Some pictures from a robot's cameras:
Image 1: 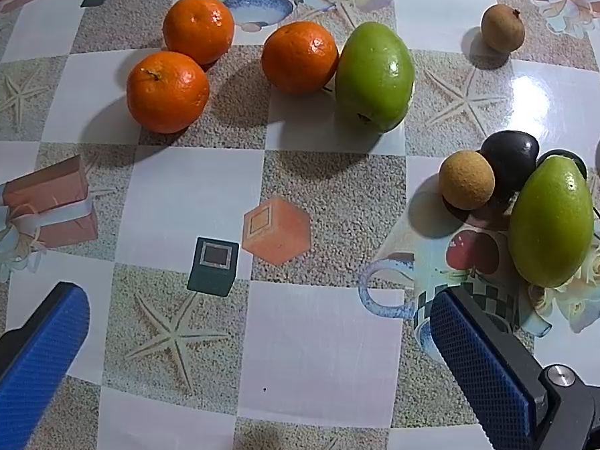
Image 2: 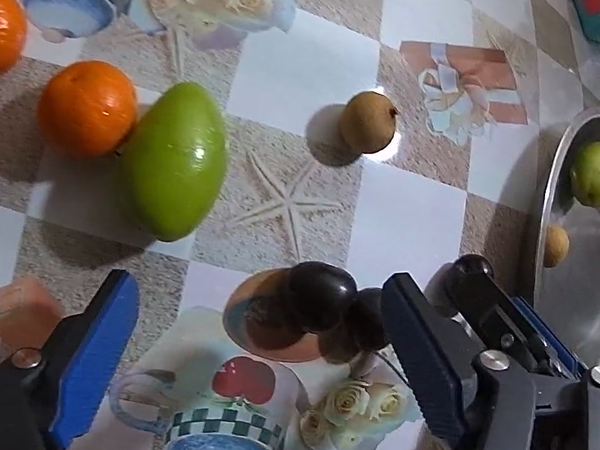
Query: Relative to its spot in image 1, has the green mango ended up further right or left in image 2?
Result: left
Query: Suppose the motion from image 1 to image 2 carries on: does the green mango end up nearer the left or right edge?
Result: left
